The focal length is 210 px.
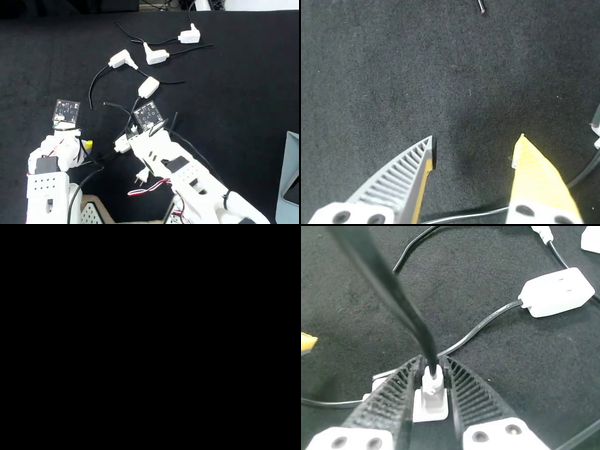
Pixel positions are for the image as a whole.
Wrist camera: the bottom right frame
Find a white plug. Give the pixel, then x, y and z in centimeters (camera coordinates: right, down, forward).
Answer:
(431, 406), at (-1.0, 4.2, 12.7)

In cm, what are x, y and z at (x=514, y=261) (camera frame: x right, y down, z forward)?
(6.4, -7.1, 20.4)

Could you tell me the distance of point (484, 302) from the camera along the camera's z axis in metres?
0.186

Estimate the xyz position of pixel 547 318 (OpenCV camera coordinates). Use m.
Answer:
(0.082, -0.014, 0.177)

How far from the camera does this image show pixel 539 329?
173mm

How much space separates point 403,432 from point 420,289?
0.137 m

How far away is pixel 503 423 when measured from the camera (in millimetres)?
81

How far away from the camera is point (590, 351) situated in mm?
164

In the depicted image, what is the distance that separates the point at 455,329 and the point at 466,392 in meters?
0.081

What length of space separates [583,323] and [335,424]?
203 mm

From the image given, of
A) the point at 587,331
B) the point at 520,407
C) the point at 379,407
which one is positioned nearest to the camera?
the point at 379,407

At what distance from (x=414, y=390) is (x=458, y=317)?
3.55 inches

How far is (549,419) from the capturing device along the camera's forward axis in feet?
0.474

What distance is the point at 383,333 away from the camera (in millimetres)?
177

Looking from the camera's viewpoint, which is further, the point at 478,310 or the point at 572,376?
the point at 478,310

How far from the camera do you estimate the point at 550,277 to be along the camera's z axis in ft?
0.563

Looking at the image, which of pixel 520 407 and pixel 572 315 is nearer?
pixel 520 407

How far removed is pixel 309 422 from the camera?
0.149m
